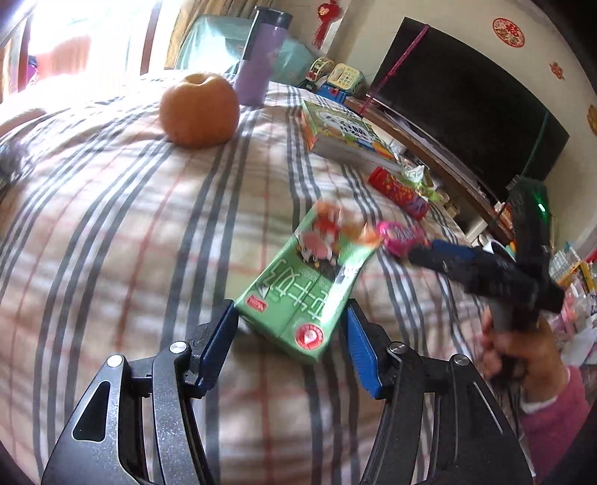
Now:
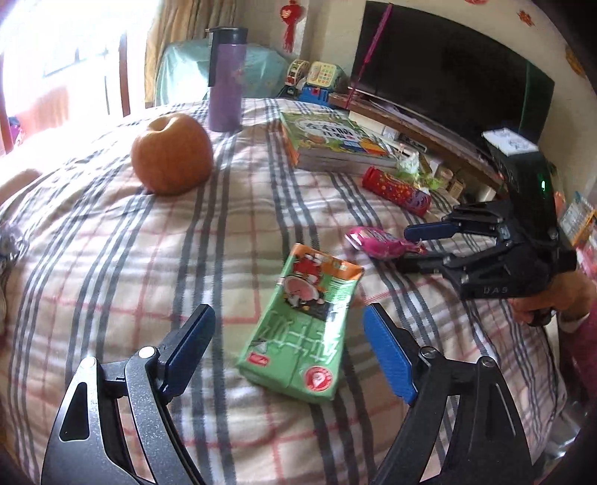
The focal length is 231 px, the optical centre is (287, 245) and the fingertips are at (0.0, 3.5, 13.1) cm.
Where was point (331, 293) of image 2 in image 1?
[344, 257]
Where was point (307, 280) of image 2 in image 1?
[323, 239]
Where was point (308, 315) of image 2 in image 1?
[317, 272]
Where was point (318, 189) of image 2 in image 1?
[328, 174]
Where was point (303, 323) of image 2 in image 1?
[310, 279]
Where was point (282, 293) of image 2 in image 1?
[296, 245]
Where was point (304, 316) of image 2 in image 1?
[312, 272]
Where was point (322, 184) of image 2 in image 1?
[333, 171]
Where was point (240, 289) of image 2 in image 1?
[249, 241]
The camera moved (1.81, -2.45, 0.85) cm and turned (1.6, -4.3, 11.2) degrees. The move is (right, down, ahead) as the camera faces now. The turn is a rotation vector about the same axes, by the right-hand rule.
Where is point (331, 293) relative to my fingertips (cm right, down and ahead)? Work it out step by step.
Match in image 1: (344, 257)
Lens distortion: small
Corrected for the turn = (344, 257) rotated by (-1.6, 4.3, -11.2) degrees = (365, 250)
Parallax in y = 250 - 293 = -43 px
Pixels from centre = 250 - 245 = 5 px
Depth = (focal length × move down - pixels from centre × move ahead) / parallax = (231 × (-2.45) - 5 × 0.85) / (-43) = (-565.95 - 4.25) / (-43) = -570.2 / (-43) = 13.3 cm
Right of the camera ≈ 2.6 cm
Down from the camera ≈ 2.9 cm
Offset = (right, down, depth) - fingertips = (2.6, 2.9, 13.3) - (0.0, 3.5, 13.1) = (2.6, -0.6, 0.2) cm
Would the fingertips close on that exact spot? maybe
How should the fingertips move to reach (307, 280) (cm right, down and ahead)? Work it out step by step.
Match in image 1: (323, 239)
Lens distortion: small
Corrected for the turn = (323, 239) rotated by (-1.6, 4.3, -11.2) degrees = (340, 237)
Parallax in y = 237 - 280 = -43 px
Pixels from centre = 237 - 245 = -8 px
Depth = (focal length × move down - pixels from centre × move ahead) / parallax = (231 × (-2.45) - (-8) × 0.85) / (-43) = (-565.95 - (-6.8)) / (-43) = -559.15 / (-43) = 13.0 cm
Right of the camera = (x - centre x) × depth / focal length = (307 - 287) × 13.0 / 231 = 1.1 cm
Down from the camera = (y - centre y) × depth / focal length = (280 - 245) × 13.0 / 231 = 2.0 cm
Offset = (right, down, depth) - fingertips = (1.1, 2.0, 13.0) - (0.0, 3.5, 13.1) = (1.1, -1.5, -0.1) cm
Would the fingertips close on that exact spot? maybe
